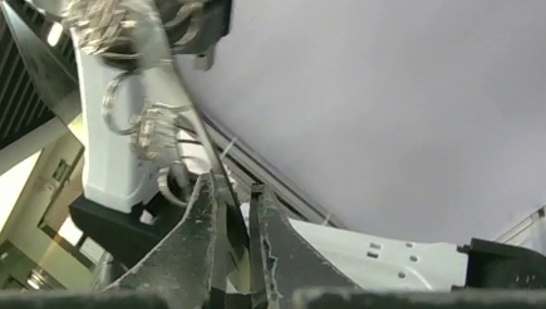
Tell me: the point at [467, 189] or the point at [522, 297], which is nearer the camera? Answer in a sentence. The point at [522, 297] sits closer.
Tell me: the point at [324, 64] or the point at [153, 224], which is nearer the camera? Answer in a sentence. The point at [153, 224] sits closer.
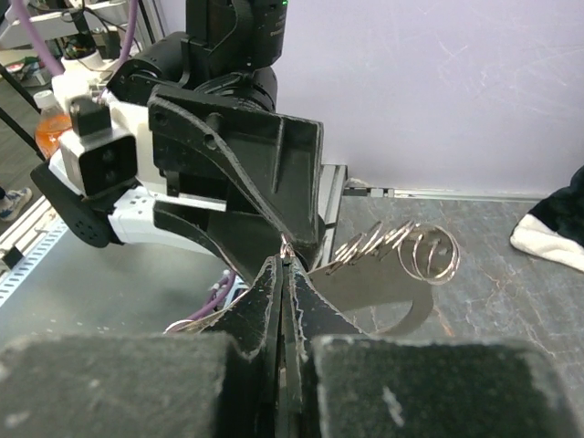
Tell me: the point at [175, 89] or the point at [1, 208], which is nearer the camera? Answer in a sentence. The point at [175, 89] sits closer.
Tell me: the point at [424, 410] or the point at [3, 172], which is nearer the camera? Answer in a sentence. The point at [424, 410] sits closer.
